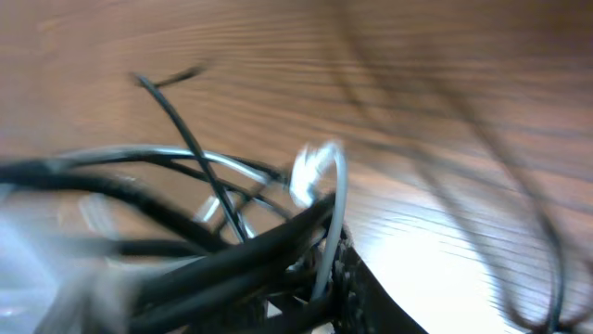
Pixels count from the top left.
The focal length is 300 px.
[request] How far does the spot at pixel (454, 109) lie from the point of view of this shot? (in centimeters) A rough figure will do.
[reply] 18 centimeters.
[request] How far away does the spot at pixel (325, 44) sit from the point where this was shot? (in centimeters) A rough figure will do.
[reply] Looks like 23 centimeters.
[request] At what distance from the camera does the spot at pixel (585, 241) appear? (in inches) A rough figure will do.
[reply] The camera is 6 inches from the spot at pixel (585, 241).
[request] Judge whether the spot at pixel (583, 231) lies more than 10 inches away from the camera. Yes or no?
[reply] No
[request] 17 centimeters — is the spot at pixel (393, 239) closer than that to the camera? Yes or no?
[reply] No
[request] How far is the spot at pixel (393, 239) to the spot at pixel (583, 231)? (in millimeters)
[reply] Looks like 100 millimeters.
